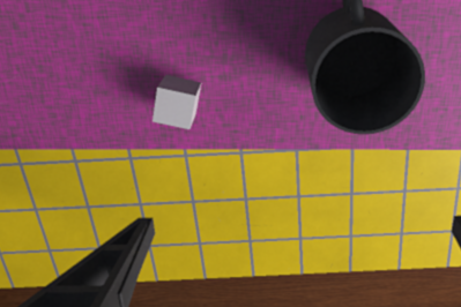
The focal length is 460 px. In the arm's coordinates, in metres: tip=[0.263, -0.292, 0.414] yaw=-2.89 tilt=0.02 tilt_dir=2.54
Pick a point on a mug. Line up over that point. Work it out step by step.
Mug: pixel (362, 67)
Going straight down, the gripper lands at: (283, 5)
Error right in the picture ≈ 0.076 m
Error up in the picture ≈ -0.059 m
Picture right, in the arm's axes = (cos(yaw), sin(yaw)) = (cos(-2.89), sin(-2.89)) = (-0.969, -0.249)
Picture up, in the arm's axes = (-sin(yaw), cos(yaw)) = (0.249, -0.969)
Move = error right × picture right + error up × picture up = 0.076 × (-0.969, -0.249) + (-0.059) × (0.249, -0.969) = (-0.088, 0.038) m
Goal = tip + move = (0.263, -0.292) + (-0.088, 0.038) = (0.175, -0.254) m
Distance to move = √((-0.088)² + 0.038²) = 0.096 m
Already lined up (within 0.02 m)? 0.096 ≥ 0.02, so no
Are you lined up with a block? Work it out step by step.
Block: pixel (176, 102)
Going straight down, the gripper lands at: (283, 5)
Error right in the picture ≈ -0.099 m
Error up in the picture ≈ -0.081 m
Picture right, in the arm's axes = (cos(yaw), sin(yaw)) = (cos(-2.89), sin(-2.89)) = (-0.969, -0.249)
Picture up, in the arm's axes = (-sin(yaw), cos(yaw)) = (0.249, -0.969)
Move = error right × picture right + error up × picture up = -0.099 × (-0.969, -0.249) + (-0.081) × (0.249, -0.969) = (0.076, 0.103) m
Goal = tip + move = (0.263, -0.292) + (0.076, 0.103) = (0.339, -0.189) m
Distance to move = √(0.076² + 0.103²) = 0.128 m
Lined up (within 0.02 m)? 0.128 ≥ 0.02, so no
